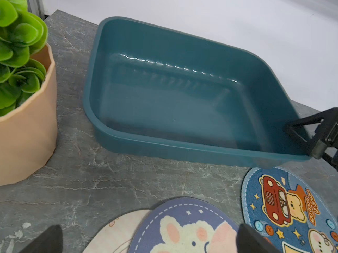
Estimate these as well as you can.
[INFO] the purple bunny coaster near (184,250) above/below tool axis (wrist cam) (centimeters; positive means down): 12.5
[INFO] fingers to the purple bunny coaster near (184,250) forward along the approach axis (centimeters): 7.0
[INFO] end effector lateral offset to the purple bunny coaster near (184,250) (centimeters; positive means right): 5.0
